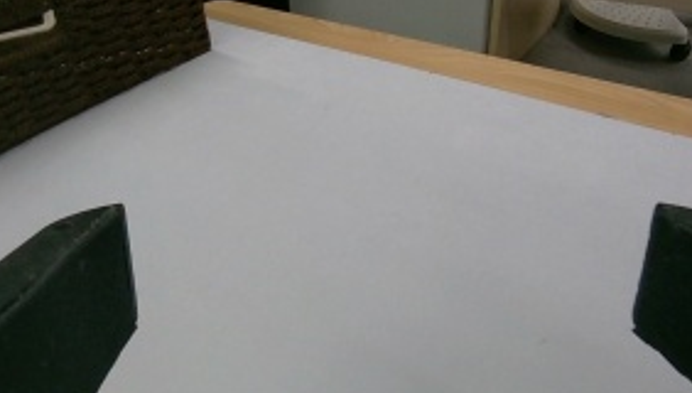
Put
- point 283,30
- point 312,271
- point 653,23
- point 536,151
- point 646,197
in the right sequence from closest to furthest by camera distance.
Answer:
point 312,271, point 646,197, point 536,151, point 283,30, point 653,23

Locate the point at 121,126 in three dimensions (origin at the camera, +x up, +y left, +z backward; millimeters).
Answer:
(61, 194, -456)

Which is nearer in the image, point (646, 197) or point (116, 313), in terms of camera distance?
point (116, 313)

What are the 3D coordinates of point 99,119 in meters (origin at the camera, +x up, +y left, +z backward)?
(0.069, 0.220, -0.469)

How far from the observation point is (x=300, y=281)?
30.8 centimetres

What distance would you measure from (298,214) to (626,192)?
0.213 m

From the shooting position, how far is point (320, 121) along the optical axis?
0.438 m

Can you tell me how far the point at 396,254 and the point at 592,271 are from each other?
0.109 metres

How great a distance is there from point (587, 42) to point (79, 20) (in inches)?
71.39

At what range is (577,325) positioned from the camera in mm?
273

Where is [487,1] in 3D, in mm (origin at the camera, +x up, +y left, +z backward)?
(547, -395, -1491)

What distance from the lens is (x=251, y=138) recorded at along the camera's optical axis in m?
0.426

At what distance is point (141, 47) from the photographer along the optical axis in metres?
0.497

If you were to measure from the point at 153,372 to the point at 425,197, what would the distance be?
0.642 feet

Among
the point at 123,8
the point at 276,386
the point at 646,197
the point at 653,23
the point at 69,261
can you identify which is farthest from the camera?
the point at 653,23

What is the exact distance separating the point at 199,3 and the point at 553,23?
1.782 metres

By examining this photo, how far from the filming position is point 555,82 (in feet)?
1.641

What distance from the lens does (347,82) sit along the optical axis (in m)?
0.487

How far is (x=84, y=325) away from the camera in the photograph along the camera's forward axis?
0.077m

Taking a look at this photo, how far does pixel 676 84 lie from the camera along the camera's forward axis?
1.606 m

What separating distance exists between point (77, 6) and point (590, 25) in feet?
5.822

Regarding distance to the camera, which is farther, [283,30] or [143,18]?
[283,30]

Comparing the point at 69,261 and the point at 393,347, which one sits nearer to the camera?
the point at 69,261
